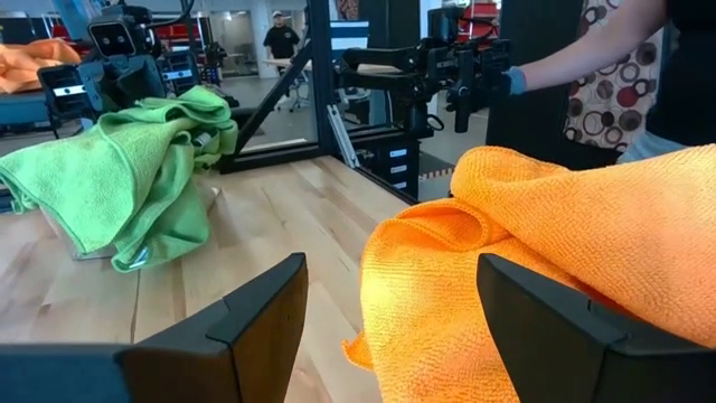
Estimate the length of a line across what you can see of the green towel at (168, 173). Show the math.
Actual span ≈ 22.1 cm
Opposite edges: (57, 220), (234, 146)
Span in pixels = √((234 - 57)² + (220 - 146)²) = 192 px
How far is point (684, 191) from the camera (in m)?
0.141
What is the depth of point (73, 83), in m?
0.468
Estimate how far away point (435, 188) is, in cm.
302.4
